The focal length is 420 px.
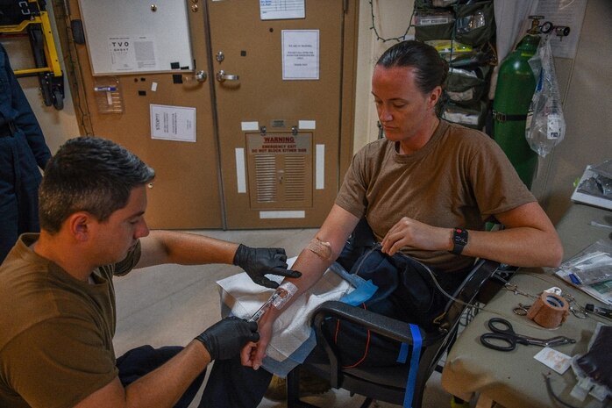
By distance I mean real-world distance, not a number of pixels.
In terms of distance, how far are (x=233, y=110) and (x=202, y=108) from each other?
0.22m

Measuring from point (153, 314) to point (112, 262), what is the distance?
1463 millimetres

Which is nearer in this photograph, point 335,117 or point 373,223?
point 373,223

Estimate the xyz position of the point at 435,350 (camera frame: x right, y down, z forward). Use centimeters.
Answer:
(33, 38, 108)

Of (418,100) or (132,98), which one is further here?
(132,98)

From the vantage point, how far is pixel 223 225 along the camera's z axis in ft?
10.7

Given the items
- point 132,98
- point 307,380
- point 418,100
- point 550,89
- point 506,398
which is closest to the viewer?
point 506,398

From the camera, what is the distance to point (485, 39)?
7.32 feet

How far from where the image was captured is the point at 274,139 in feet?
9.80

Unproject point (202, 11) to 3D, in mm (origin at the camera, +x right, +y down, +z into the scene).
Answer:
(-649, -1210, 2656)

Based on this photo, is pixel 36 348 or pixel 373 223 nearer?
pixel 36 348

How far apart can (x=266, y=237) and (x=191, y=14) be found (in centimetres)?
159

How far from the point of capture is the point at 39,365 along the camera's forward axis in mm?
811

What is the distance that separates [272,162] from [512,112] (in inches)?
62.3

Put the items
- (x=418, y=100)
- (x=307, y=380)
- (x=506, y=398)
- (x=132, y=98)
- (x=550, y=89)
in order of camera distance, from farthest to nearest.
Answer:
(x=132, y=98), (x=550, y=89), (x=307, y=380), (x=418, y=100), (x=506, y=398)

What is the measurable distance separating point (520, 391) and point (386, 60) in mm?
948

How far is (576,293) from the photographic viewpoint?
1.08m

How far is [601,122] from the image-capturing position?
2.05m

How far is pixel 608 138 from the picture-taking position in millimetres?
2033

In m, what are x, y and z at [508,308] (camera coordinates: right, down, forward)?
(0.49, 0.25, 1.02)

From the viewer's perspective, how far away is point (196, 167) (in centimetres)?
307

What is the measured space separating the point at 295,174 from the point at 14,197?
5.63ft

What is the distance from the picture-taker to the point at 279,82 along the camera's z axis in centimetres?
283
